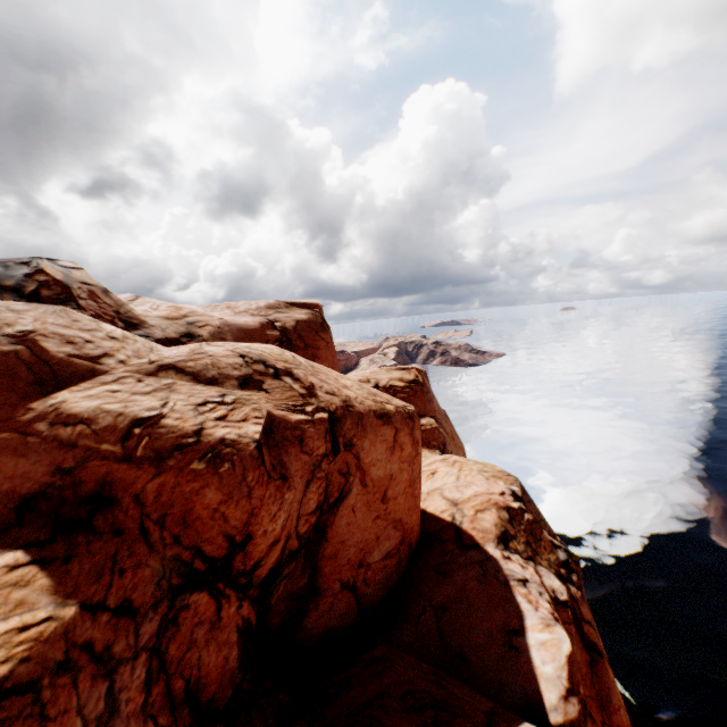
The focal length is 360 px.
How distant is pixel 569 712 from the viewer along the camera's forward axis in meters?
12.5

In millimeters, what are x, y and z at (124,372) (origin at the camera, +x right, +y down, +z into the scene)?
(-8048, 287, 12234)

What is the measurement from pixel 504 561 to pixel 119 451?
57.1 ft

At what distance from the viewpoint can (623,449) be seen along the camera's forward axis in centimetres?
5875

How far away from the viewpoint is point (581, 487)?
49188mm

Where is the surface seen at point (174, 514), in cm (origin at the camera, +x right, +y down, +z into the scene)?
(-494, 393, 950)

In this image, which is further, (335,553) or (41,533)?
(335,553)

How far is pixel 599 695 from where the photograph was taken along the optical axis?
15414mm

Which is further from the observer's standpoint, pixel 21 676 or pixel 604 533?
pixel 604 533

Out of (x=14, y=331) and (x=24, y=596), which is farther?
(x=14, y=331)

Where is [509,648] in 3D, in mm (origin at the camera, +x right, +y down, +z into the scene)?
(5832, 11369, 14523)

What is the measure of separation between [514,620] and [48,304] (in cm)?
2170

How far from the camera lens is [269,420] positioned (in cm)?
1252

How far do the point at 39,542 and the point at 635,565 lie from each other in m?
46.0

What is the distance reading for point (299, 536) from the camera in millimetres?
12336

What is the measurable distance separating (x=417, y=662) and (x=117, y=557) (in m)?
10.5

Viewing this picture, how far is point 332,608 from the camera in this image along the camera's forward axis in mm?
15031

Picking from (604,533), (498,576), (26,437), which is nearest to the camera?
(26,437)

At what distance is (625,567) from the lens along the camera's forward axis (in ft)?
115

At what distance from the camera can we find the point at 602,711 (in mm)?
14945

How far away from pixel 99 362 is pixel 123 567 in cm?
665

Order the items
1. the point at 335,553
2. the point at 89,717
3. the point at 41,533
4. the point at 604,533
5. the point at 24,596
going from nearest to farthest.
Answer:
the point at 89,717 < the point at 24,596 < the point at 41,533 < the point at 335,553 < the point at 604,533

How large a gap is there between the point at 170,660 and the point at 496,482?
64.8 feet
